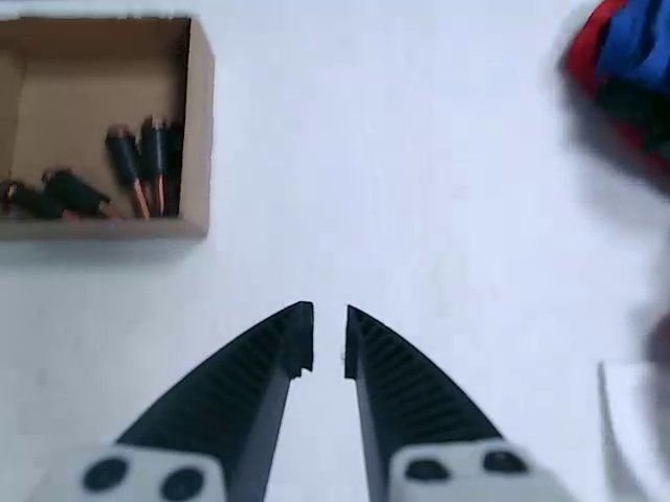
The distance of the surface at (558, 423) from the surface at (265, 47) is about 13.8 inches.
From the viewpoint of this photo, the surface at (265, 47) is 15.1 inches away.
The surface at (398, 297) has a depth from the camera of 12.9 inches.
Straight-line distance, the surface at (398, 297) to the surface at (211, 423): 9.7 inches.
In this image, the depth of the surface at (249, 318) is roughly 12.8 inches.
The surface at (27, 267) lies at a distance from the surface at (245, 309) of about 6.1 inches.
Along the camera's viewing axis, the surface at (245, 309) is 12.8 inches out.
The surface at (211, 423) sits 3.5 inches from the camera.
